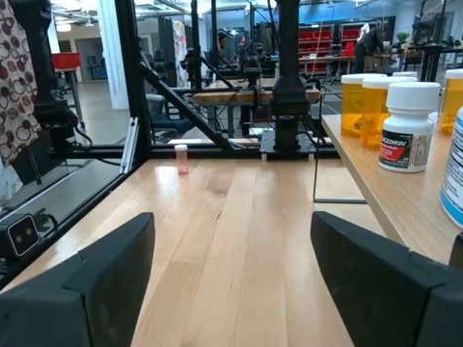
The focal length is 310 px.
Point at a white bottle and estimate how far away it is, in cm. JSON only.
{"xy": [411, 95], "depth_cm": 22.8}
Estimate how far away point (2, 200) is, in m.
2.595
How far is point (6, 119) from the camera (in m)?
2.547
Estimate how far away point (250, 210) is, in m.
0.520
